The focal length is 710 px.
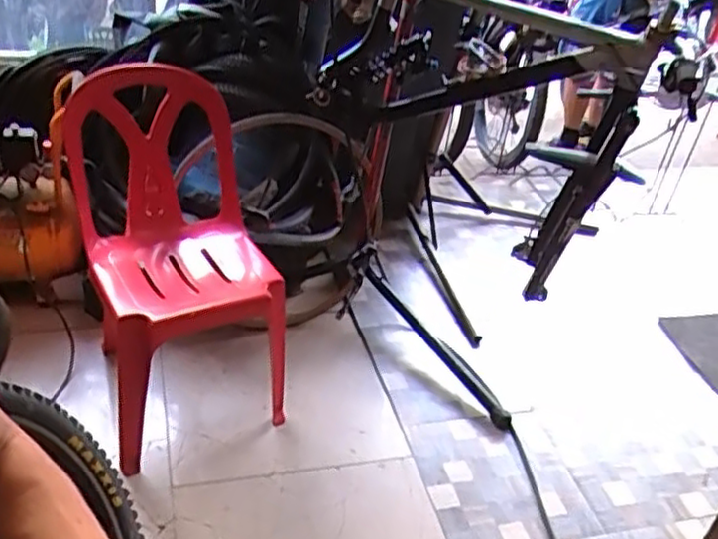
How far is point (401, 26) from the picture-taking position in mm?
1697

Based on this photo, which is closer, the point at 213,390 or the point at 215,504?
the point at 215,504

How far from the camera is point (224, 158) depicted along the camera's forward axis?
1779 millimetres

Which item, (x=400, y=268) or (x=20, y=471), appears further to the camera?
(x=400, y=268)

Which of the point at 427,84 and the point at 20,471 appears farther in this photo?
the point at 427,84

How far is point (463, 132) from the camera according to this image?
286.8 cm

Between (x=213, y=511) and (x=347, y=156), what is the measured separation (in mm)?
1035

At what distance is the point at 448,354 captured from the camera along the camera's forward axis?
2.12 metres

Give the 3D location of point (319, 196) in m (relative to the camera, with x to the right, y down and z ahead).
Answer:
(-0.121, -0.227, 2.195)

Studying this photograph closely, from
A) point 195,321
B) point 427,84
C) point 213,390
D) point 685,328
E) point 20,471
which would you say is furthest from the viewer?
point 685,328

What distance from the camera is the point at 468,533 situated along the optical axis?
5.446ft

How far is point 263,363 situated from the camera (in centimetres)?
190.7

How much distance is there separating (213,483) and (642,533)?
1038 millimetres

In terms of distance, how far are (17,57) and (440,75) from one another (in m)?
1.30

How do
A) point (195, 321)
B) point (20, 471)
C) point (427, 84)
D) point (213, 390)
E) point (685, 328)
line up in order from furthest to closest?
point (685, 328) → point (213, 390) → point (427, 84) → point (195, 321) → point (20, 471)

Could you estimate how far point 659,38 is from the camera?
137.2cm

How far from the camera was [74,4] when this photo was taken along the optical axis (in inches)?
87.04

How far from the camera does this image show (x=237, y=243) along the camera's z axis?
1.74 metres

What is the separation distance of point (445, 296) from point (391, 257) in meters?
0.26

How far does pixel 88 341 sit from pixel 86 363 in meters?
0.26

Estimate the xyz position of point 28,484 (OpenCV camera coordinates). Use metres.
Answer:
(-0.183, 0.119, 0.393)

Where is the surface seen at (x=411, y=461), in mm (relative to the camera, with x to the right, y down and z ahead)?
(132, 486, 1806)

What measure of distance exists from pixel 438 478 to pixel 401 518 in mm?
161
